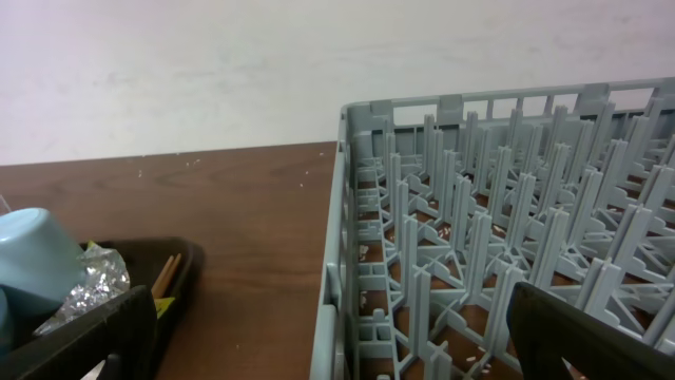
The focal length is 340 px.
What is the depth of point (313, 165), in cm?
54.2
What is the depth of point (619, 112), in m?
0.466
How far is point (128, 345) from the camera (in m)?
0.077
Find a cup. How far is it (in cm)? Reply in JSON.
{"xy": [40, 267], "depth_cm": 29.7}
